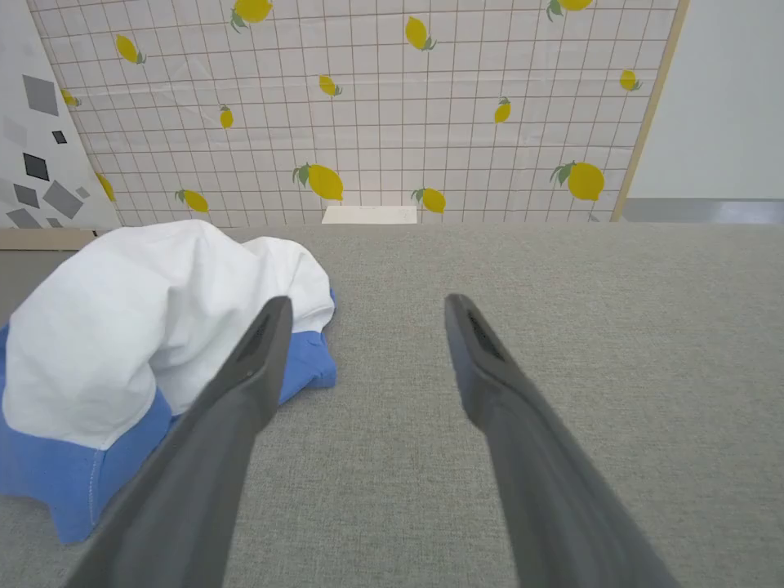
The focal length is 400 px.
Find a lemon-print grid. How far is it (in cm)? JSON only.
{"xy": [407, 135], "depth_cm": 89.6}
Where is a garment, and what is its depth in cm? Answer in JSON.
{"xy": [102, 360], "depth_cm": 19.4}
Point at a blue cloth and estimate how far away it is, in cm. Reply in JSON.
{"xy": [51, 470], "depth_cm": 20.1}
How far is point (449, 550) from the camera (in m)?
0.191
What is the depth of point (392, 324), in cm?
31.7
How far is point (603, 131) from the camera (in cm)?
84.3
